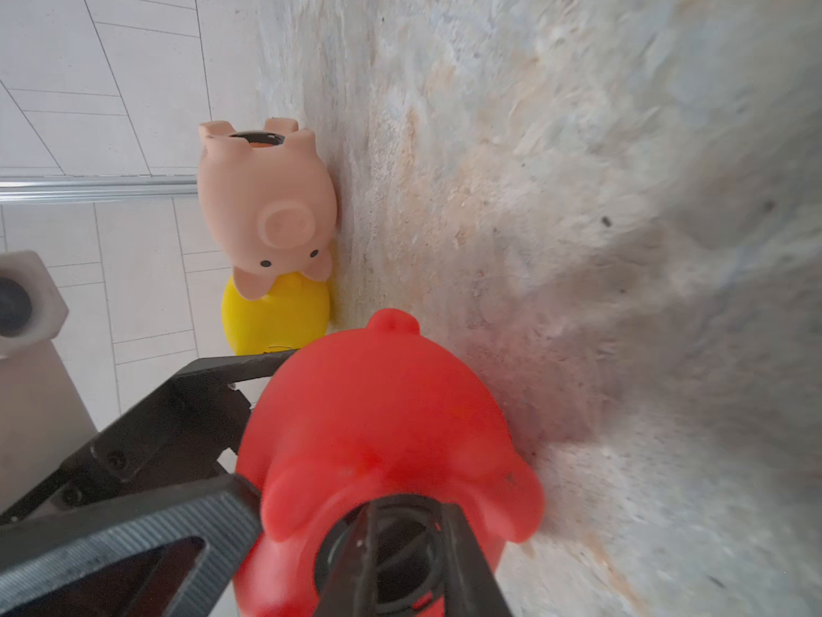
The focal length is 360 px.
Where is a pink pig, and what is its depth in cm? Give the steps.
Pixel: (266, 186)
Edges: (204, 218), (331, 183)
Size in pixels = √((331 - 204)² + (218 - 183)²) = 132 px
Real size ≈ 9.3 cm
Distance = focal length · real size / size in pixels = 360 · 9.3 / 132 = 25.4 cm
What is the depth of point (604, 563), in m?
0.117
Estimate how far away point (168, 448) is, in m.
0.172
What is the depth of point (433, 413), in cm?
10.5
